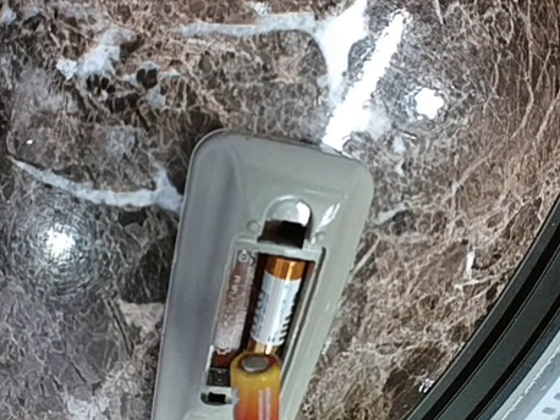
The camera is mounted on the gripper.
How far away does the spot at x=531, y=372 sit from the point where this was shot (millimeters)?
177
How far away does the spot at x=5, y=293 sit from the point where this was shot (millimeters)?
114
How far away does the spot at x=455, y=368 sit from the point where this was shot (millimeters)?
165
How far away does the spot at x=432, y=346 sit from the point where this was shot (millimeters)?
156
